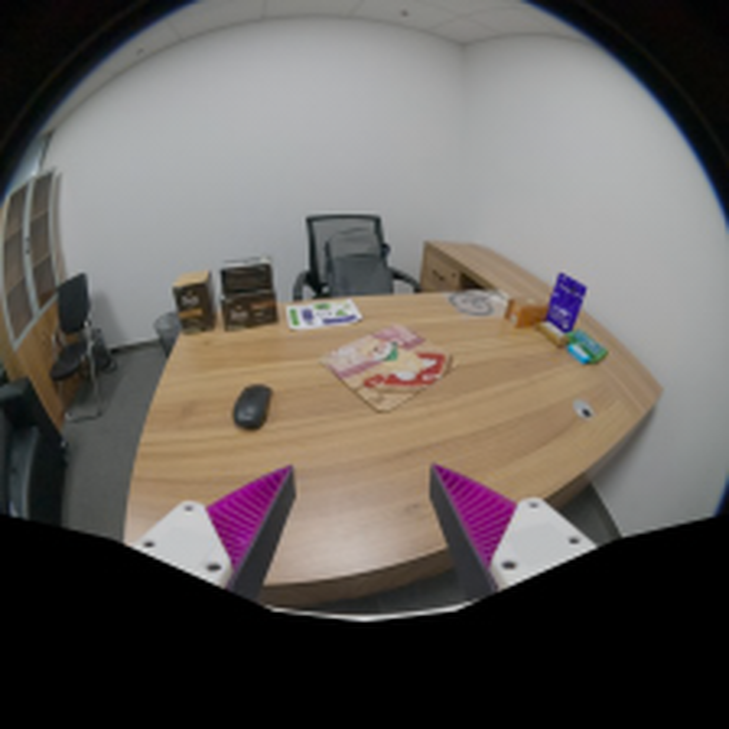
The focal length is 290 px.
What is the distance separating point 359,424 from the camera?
483 mm

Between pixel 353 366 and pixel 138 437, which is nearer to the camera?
pixel 353 366

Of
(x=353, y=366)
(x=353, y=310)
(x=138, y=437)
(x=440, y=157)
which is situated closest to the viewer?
(x=353, y=366)

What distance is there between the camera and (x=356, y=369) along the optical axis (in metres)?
0.595

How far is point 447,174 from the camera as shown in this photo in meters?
1.654

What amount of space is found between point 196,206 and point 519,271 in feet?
6.445

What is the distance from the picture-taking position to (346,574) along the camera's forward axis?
280 mm

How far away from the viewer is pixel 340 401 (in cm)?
52.2

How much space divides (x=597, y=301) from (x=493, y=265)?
60.7cm

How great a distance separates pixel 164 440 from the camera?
1.316ft

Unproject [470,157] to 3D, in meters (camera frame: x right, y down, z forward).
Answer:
(0.762, -1.485, 1.544)

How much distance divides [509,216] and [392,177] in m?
0.807

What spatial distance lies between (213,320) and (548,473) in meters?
0.843

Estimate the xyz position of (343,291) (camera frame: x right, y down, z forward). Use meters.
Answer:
(-0.103, -0.344, 1.331)

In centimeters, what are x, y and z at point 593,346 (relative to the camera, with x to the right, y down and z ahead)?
(79.1, -5.7, 73.9)

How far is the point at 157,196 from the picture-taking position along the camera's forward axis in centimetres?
119.7

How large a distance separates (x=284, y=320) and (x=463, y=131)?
199.4cm

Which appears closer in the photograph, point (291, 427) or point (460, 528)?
point (460, 528)

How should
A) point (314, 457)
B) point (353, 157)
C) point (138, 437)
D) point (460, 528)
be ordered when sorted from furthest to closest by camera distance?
1. point (353, 157)
2. point (138, 437)
3. point (314, 457)
4. point (460, 528)

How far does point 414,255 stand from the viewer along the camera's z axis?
6.536 ft

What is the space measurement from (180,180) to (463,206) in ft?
6.566

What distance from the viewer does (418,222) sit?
6.044 ft

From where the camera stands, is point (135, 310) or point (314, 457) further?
point (135, 310)
